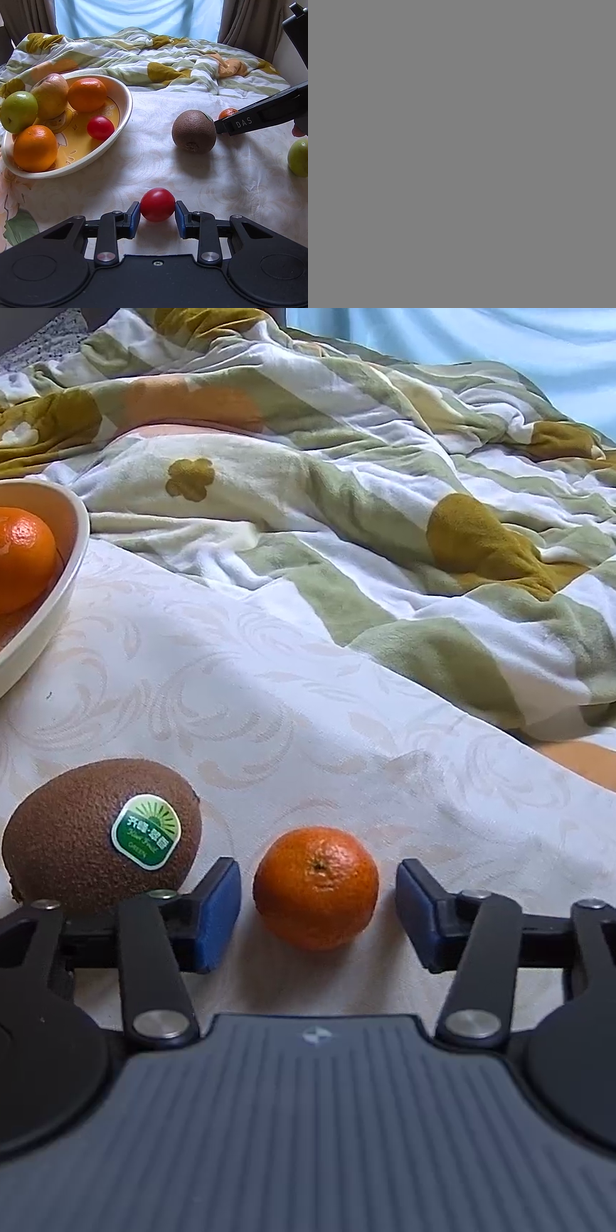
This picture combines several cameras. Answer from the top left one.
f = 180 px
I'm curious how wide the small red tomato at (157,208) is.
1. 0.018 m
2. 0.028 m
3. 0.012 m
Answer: 2. 0.028 m
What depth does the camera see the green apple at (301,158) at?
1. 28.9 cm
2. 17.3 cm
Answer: 2. 17.3 cm
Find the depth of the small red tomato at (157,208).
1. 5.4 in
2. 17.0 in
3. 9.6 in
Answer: 1. 5.4 in
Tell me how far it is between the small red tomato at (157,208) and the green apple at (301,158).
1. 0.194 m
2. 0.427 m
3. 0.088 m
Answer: 1. 0.194 m
